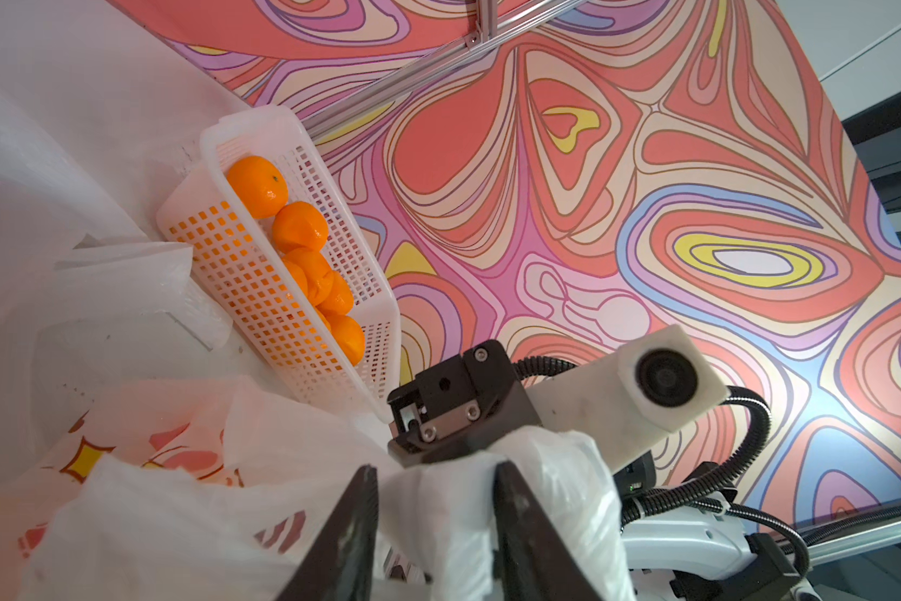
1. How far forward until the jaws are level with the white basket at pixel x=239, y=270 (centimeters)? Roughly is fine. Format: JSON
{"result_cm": 25}
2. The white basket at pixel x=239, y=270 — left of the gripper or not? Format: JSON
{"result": true}
